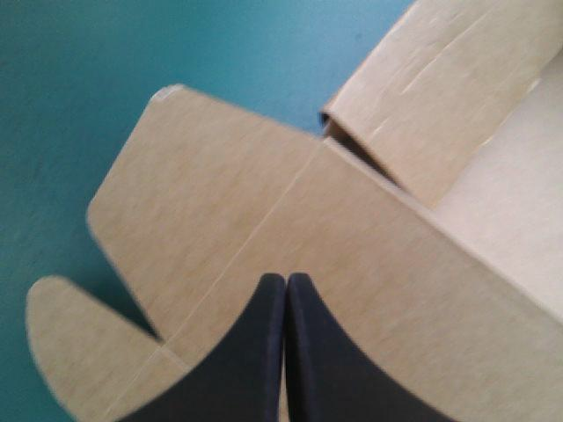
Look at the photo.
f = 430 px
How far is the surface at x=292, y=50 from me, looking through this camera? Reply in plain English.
I'd estimate 34.0 centimeters.
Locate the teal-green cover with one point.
x=133, y=71
